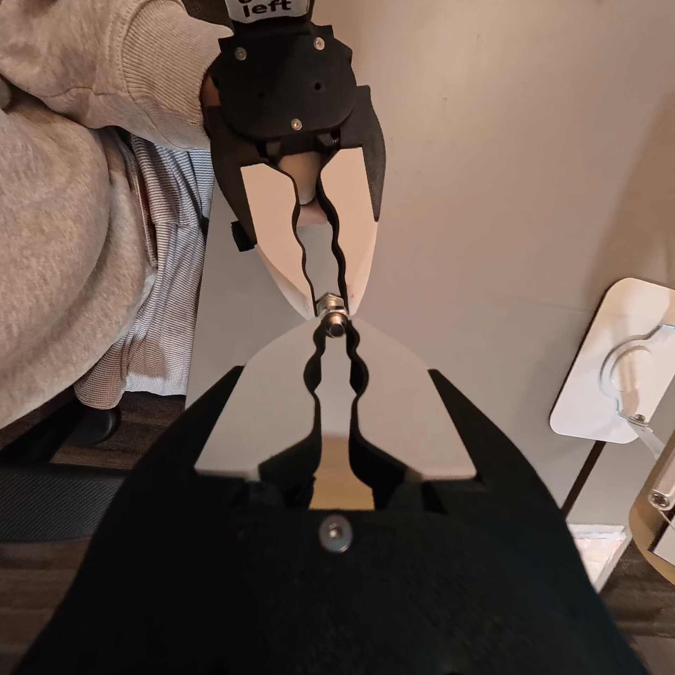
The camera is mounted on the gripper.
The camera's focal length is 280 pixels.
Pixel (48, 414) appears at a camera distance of 42 centimetres.
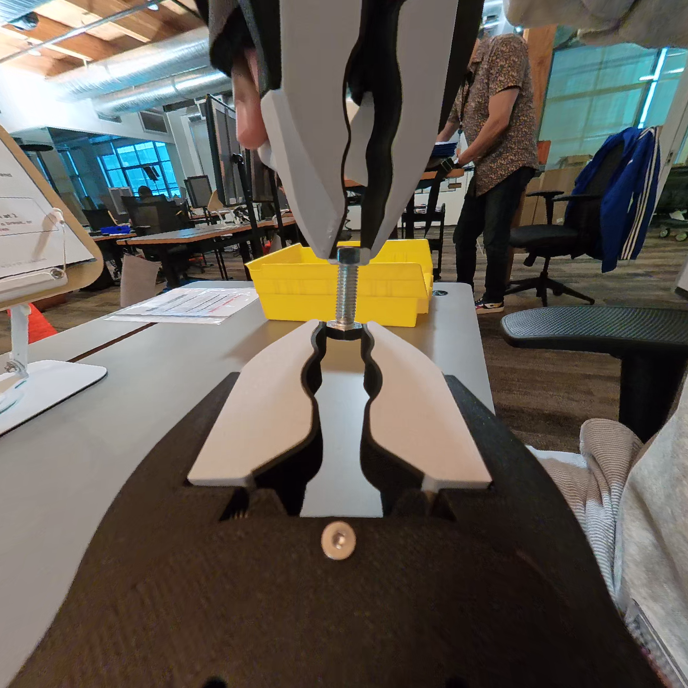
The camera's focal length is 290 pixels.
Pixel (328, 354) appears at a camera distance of 40 centimetres.
